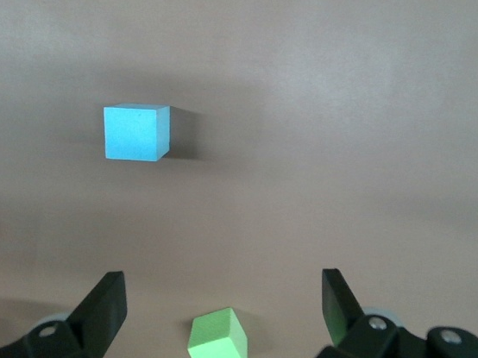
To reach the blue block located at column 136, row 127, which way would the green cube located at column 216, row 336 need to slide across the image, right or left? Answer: left
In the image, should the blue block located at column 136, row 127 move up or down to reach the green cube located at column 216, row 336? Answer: down
